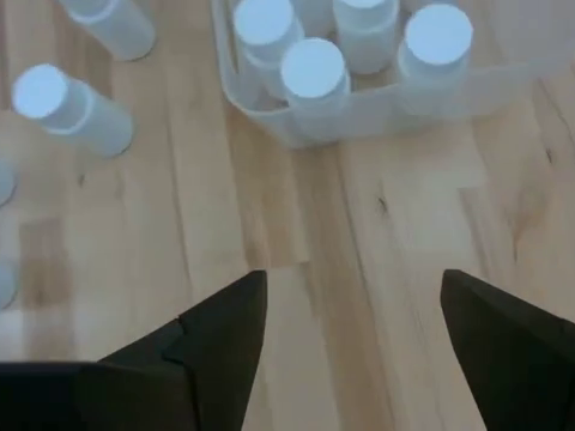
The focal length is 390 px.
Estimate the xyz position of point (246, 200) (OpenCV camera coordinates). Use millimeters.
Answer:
(-29, -11, 288)

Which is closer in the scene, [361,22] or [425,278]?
[361,22]

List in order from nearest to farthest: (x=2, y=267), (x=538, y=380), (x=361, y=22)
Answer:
(x=538, y=380)
(x=361, y=22)
(x=2, y=267)

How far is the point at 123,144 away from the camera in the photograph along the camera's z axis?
12.10 inches

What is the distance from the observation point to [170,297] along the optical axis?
0.287m

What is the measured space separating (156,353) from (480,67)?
0.293 metres

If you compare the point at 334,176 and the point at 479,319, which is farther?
the point at 334,176

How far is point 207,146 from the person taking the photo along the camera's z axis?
301 mm

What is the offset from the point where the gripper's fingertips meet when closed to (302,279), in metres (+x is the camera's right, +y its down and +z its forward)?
(-0.008, 0.025, 0.163)

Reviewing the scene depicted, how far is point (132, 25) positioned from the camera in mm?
297

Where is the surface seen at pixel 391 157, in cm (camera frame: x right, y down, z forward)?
(7.4, -4.1, 27.3)

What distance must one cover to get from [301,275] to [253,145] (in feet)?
0.338

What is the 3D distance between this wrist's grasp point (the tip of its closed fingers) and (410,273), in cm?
16.4

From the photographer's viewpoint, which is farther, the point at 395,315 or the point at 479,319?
the point at 395,315

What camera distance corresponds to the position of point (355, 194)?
10.77 inches

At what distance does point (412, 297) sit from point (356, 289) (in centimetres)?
3.8

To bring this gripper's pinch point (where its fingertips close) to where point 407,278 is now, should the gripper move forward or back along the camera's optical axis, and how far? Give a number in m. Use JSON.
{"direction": "forward", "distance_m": 0.150}

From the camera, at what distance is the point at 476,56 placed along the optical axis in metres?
0.272

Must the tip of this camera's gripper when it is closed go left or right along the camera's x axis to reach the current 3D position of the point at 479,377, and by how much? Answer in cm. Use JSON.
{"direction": "right", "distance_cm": 2.3}

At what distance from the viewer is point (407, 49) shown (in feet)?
0.682

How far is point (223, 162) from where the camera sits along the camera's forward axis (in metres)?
0.296

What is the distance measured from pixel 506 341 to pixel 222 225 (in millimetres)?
235

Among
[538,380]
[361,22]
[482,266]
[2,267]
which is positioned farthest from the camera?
[2,267]

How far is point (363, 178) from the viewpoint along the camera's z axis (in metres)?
0.274

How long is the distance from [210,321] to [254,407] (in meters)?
0.219

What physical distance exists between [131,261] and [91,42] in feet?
0.616

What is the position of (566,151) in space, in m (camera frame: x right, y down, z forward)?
(0.190, -0.044, 0.250)
